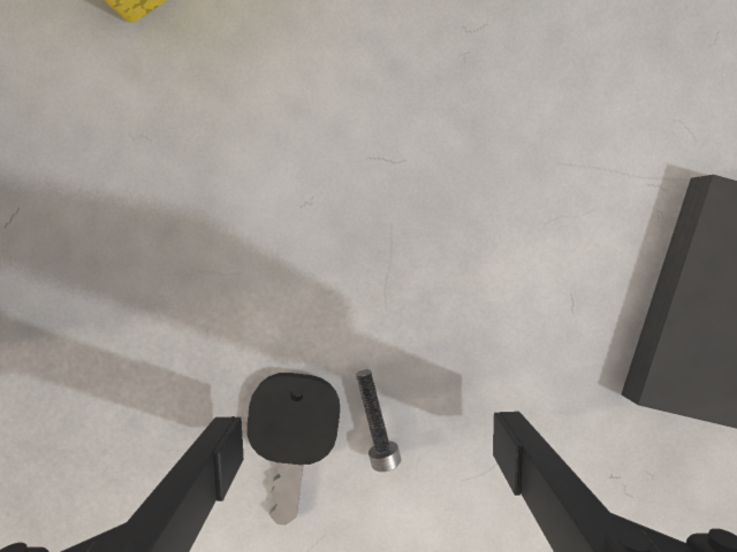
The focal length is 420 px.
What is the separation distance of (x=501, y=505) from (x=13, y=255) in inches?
6.71

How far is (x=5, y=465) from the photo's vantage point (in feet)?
0.424

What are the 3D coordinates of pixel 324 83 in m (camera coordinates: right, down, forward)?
(-0.013, -0.056, 0.121)

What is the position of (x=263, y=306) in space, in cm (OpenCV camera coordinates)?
(-3.2, 0.9, 12.7)

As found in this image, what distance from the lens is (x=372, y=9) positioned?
119 millimetres

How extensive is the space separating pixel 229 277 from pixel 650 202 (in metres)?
0.131

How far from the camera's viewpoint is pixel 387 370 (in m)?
0.131

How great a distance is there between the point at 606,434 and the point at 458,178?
0.096m

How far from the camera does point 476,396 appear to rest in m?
0.133

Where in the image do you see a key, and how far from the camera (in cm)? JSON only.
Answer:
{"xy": [291, 431], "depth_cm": 12.8}

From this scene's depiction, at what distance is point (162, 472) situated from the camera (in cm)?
13.2

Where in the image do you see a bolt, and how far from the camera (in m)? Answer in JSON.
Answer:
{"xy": [382, 447], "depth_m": 0.126}

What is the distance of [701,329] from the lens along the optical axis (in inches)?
4.90

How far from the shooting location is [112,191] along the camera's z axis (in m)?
0.122

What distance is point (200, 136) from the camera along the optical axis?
0.121 meters

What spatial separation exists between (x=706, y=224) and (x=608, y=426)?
2.70 inches
